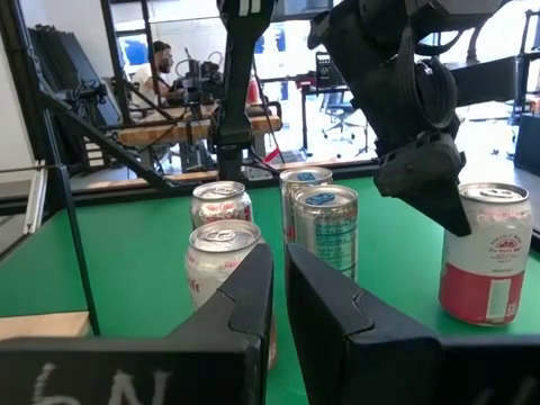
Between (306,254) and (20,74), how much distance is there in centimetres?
77.3

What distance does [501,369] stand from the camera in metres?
0.035

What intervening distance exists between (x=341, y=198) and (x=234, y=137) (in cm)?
43.9

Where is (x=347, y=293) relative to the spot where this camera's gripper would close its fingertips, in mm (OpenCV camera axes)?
(11, -1, -35)

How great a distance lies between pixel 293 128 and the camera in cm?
424.4

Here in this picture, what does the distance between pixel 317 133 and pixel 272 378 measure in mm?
4117

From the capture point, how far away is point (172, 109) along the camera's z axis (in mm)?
1990

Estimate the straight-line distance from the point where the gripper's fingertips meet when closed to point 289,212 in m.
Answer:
0.248

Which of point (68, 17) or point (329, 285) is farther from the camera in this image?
point (68, 17)

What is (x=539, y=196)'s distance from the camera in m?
2.966

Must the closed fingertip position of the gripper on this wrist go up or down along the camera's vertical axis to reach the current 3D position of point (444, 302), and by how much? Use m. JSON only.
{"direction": "down", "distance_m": 0.079}

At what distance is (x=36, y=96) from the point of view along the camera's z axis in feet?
2.184

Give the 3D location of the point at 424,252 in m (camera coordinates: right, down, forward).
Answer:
(0.205, 0.067, 0.496)

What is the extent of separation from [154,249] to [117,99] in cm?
191.3

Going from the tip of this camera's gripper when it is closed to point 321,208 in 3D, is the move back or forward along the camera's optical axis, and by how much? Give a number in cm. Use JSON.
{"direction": "forward", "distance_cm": 19.0}

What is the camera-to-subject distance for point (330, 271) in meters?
0.085

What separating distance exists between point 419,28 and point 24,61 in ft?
2.302

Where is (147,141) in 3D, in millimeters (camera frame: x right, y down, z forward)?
(-625, -313, 1835)

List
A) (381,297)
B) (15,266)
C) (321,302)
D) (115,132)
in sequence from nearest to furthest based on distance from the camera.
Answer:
(321,302) < (381,297) < (15,266) < (115,132)

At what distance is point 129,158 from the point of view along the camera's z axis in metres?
0.786

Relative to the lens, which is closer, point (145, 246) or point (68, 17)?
point (145, 246)

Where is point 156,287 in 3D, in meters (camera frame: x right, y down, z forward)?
(-0.141, 0.105, 0.445)

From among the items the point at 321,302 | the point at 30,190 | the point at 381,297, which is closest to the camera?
the point at 321,302

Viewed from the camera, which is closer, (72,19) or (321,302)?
(321,302)

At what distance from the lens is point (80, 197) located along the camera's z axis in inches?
31.56

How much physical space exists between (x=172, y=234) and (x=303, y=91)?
3719mm

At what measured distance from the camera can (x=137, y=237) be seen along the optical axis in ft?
1.946
